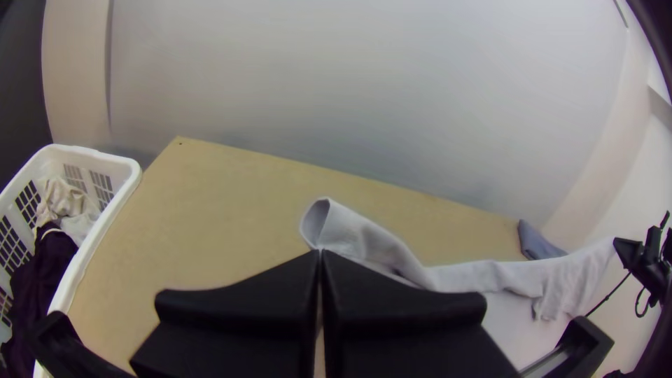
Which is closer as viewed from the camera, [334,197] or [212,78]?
[334,197]

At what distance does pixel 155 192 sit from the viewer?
325mm

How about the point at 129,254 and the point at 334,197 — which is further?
the point at 334,197

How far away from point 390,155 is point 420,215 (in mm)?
211

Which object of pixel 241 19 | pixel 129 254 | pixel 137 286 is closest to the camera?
pixel 137 286

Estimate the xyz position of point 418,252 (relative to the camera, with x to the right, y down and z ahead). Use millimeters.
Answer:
(175, 103, 389)

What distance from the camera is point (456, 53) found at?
43.8cm

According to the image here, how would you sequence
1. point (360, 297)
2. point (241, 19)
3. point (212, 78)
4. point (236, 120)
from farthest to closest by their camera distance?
point (236, 120) → point (212, 78) → point (241, 19) → point (360, 297)

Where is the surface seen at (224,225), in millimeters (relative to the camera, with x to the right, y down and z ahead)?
(-135, 45, 325)

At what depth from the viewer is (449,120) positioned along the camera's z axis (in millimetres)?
552

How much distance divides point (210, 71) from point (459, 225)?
69.7cm

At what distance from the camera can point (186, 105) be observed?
53.8 centimetres

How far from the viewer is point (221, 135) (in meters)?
0.593

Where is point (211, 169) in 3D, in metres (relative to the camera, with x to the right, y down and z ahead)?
(-0.195, -0.043, 0.407)

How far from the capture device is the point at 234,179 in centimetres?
40.5

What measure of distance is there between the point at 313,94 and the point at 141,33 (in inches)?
20.31

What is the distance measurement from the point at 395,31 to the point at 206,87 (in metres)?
0.466

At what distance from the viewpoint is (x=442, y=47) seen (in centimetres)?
43.5

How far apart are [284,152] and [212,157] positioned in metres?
0.228

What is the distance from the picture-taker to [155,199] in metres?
0.316

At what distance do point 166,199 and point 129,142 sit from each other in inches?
19.77

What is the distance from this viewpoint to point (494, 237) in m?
0.499

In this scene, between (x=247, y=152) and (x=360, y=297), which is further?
(x=247, y=152)
